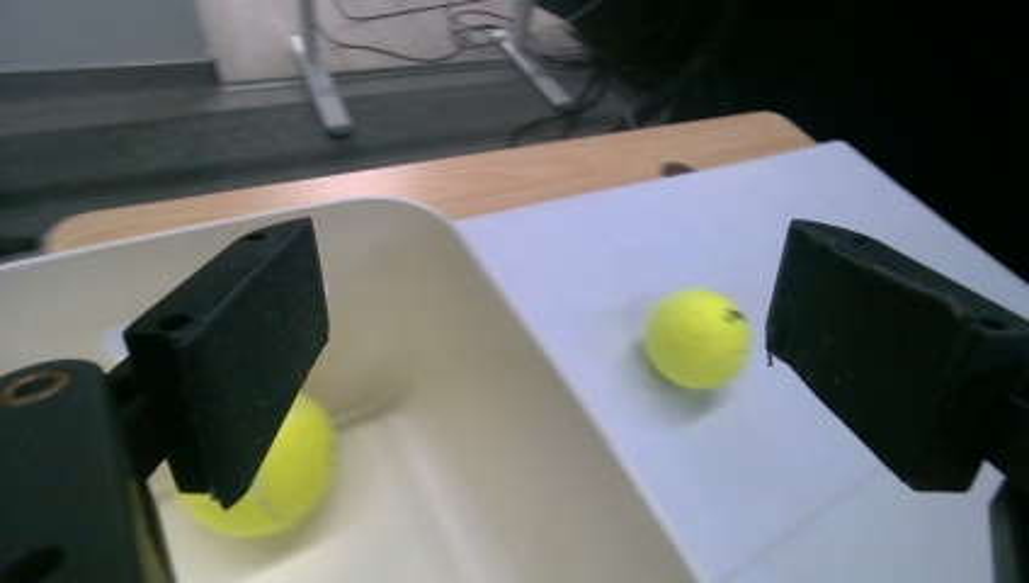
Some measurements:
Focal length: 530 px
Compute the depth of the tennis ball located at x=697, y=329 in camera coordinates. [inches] Maybe 12.6 in.
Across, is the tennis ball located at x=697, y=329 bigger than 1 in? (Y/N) Y
